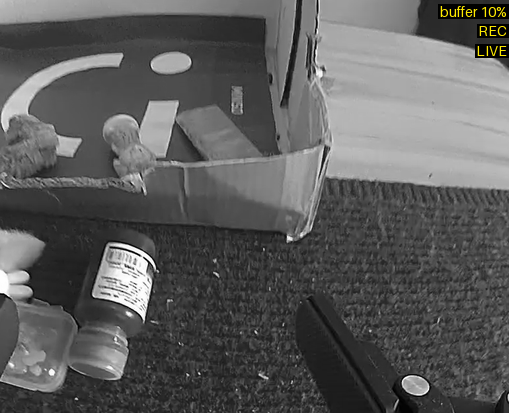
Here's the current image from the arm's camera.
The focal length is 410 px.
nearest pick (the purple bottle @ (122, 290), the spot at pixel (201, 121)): purple bottle @ (122, 290)
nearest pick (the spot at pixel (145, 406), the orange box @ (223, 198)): spot at pixel (145, 406)
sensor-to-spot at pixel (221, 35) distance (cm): 33.1
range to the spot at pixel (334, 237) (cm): 20.8
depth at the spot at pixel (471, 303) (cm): 18.8
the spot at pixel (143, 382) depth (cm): 14.5
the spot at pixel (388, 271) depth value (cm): 19.7
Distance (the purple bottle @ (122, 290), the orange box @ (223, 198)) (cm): 6.0
